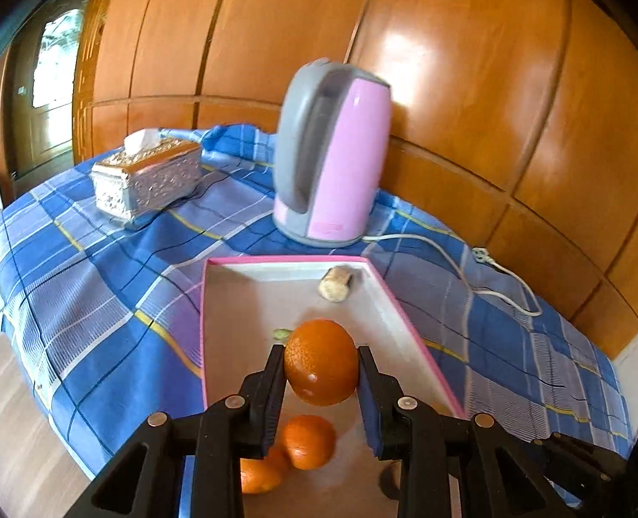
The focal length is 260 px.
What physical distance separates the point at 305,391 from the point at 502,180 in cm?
52.7

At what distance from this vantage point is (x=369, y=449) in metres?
0.156

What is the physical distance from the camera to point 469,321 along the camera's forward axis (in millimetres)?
318

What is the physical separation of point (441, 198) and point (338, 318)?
36.2cm

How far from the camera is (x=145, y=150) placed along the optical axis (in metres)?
0.304

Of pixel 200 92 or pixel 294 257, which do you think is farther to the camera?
pixel 200 92

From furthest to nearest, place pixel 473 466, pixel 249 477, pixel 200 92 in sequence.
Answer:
pixel 200 92
pixel 249 477
pixel 473 466

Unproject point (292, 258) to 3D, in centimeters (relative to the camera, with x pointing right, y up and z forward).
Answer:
(-2.8, 0.1, 28.1)

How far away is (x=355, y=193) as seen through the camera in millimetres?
325

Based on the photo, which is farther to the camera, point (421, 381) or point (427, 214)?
point (427, 214)

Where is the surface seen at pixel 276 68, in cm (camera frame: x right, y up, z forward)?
(-9.1, 42.2, 45.5)

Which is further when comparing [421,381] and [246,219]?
[246,219]

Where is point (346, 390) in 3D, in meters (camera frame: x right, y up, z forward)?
(0.011, -0.054, 0.097)

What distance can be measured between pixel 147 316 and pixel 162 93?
727mm

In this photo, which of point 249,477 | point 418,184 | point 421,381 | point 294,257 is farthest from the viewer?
point 418,184

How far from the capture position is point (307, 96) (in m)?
0.209

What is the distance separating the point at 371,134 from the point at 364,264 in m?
0.160

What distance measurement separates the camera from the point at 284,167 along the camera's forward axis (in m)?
0.250

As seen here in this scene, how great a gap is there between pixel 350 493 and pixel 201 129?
0.764 meters

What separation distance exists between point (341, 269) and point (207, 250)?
168 millimetres

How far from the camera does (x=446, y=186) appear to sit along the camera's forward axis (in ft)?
1.506

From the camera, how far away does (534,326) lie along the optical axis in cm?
34.6

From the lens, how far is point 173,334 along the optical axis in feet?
0.615
